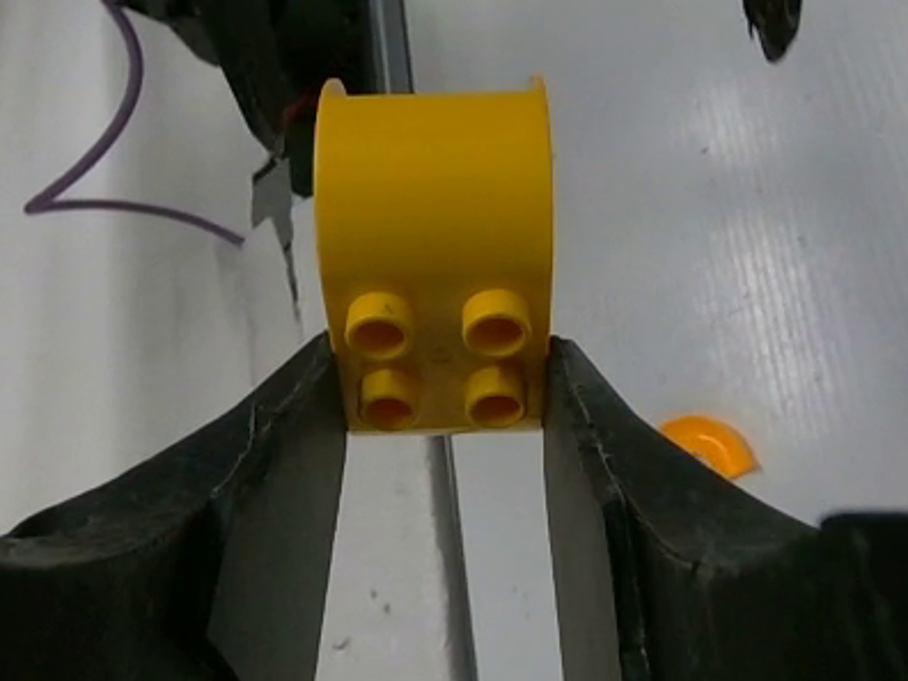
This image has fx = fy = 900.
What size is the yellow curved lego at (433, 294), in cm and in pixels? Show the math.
Physical size ~ 5.1 cm
Edge pixels: (432, 96), (435, 431)
Apparent size = sqrt((435 - 432)**2 + (431 - 96)**2) = 335 px
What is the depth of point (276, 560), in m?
0.095
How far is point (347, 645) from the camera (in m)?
0.475
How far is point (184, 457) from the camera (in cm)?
9.4
